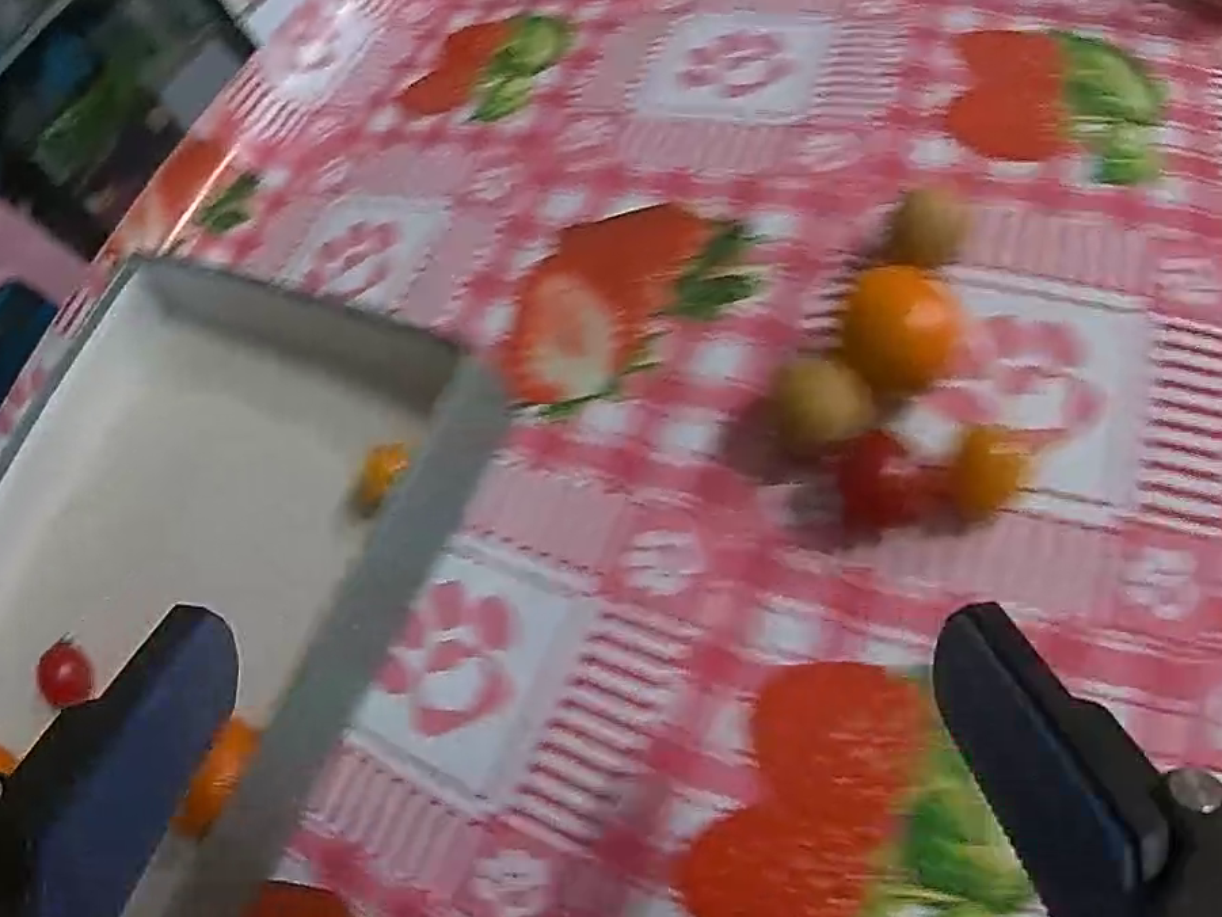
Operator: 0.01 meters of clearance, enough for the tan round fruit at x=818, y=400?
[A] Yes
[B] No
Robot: [B] No
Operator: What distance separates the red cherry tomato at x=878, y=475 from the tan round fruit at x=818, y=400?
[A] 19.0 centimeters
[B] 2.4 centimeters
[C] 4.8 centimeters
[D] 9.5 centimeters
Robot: [B] 2.4 centimeters
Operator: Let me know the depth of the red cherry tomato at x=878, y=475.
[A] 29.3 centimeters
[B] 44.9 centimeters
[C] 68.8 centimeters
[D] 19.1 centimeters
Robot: [D] 19.1 centimeters
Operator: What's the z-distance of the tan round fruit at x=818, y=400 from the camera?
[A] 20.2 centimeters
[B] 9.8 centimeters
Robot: [A] 20.2 centimeters
